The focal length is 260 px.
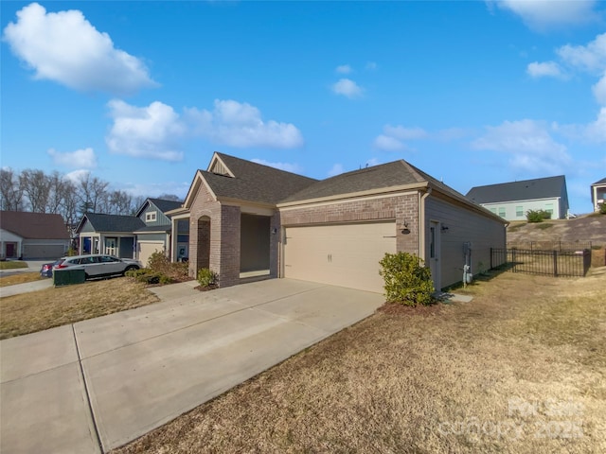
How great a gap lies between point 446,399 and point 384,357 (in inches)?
46.2

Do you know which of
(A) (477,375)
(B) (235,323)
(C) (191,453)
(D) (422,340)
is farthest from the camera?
(B) (235,323)

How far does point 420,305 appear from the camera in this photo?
6.84 metres

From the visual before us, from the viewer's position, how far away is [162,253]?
1536cm

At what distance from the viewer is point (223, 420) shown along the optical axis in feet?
10.0

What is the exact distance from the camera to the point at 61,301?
9.55m

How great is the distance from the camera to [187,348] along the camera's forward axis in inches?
200

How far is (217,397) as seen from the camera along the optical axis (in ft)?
11.5

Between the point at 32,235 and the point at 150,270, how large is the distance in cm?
3602

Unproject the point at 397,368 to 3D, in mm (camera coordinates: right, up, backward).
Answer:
(1408, -2116, -3939)

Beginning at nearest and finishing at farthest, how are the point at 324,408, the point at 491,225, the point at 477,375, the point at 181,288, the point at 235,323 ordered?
the point at 324,408 < the point at 477,375 < the point at 235,323 < the point at 181,288 < the point at 491,225

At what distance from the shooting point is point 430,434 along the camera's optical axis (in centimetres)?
270

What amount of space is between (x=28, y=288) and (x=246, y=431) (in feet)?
56.2

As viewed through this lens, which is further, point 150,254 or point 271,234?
point 150,254

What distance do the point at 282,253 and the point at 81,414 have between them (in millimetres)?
9054

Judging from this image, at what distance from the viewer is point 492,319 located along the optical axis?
19.9 ft

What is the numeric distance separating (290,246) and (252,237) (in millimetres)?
4028

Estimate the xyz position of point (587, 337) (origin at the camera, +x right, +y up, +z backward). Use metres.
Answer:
(5.26, -2.04, -4.87)

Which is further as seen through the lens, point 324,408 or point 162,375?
point 162,375

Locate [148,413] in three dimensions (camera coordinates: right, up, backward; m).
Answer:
(-1.91, -2.31, -3.26)

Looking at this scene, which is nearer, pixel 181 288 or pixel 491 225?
pixel 181 288

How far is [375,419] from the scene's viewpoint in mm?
2934

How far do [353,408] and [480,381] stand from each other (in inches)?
72.7
